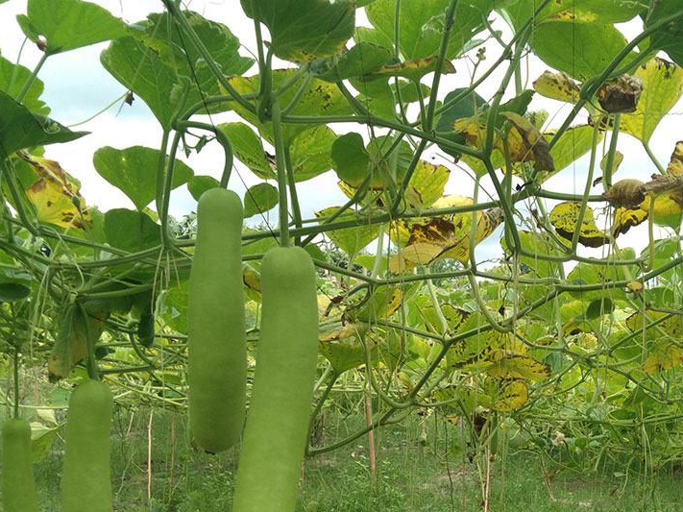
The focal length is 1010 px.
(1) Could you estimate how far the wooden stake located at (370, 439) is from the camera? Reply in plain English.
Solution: From where the picture was taken, the wooden stake located at (370, 439) is about 4.08 metres away.
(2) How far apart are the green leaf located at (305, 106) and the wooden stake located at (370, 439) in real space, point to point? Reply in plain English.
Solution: The wooden stake located at (370, 439) lies at a distance from the green leaf located at (305, 106) of about 2.85 metres.
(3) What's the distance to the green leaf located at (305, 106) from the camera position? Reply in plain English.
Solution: The depth at the green leaf located at (305, 106) is 1.34 metres.
